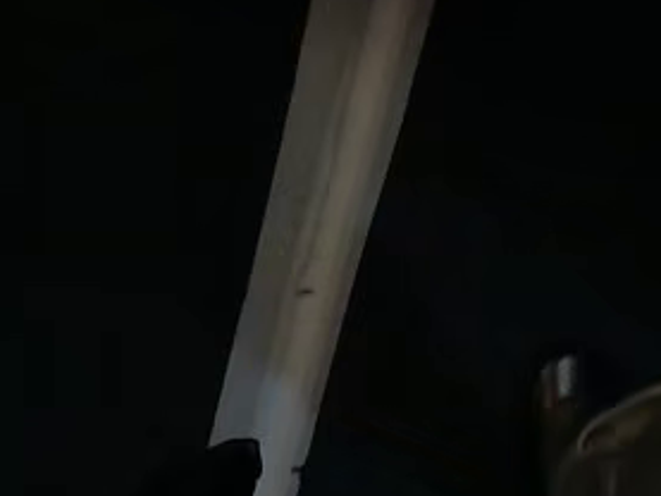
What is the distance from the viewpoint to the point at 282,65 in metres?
0.58

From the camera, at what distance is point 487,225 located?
58.4cm

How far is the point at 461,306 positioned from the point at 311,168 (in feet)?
0.39

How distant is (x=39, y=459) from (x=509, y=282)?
29.5 centimetres

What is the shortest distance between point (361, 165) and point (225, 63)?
93 mm

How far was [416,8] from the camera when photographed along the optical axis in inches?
22.55

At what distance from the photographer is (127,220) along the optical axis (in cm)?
58.4

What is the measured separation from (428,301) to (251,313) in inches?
4.09

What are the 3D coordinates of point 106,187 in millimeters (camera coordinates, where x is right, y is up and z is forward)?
(-123, 32, 584)

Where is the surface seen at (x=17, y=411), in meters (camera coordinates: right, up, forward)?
(-0.178, -0.096, 0.592)

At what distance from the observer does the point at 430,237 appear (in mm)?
585

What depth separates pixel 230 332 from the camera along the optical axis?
0.59m

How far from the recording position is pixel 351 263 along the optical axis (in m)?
0.58

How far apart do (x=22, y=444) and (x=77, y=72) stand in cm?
21.4

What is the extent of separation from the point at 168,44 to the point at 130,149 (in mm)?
62

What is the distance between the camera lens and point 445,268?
585 millimetres

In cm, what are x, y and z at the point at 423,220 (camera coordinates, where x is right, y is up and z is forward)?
(5.6, 1.6, 58.5)

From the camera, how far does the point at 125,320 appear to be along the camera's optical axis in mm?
588
